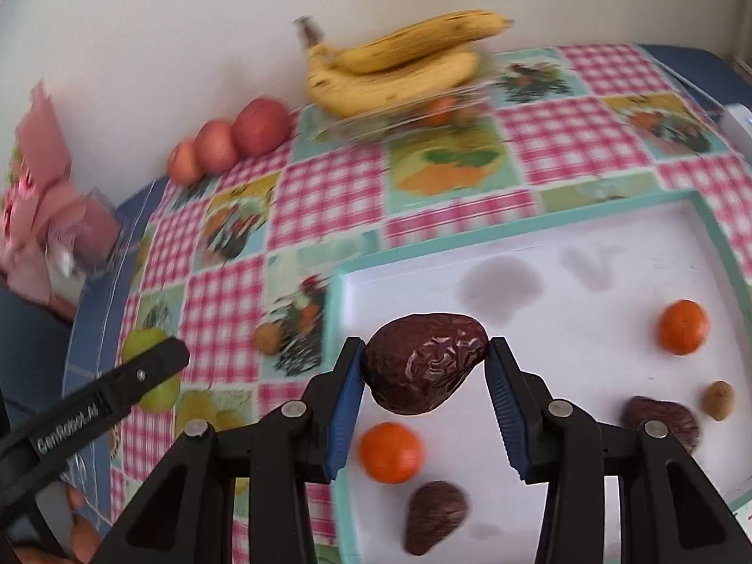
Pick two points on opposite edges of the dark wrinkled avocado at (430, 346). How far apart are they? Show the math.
Physical size ≈ 4.3 cm
Edge pixels: (376, 401), (462, 315)
Size in the image = √((462 - 376)² + (401 - 315)²) = 122 px
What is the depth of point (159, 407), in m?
0.128
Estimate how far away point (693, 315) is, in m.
0.153
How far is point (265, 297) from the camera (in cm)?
27.6
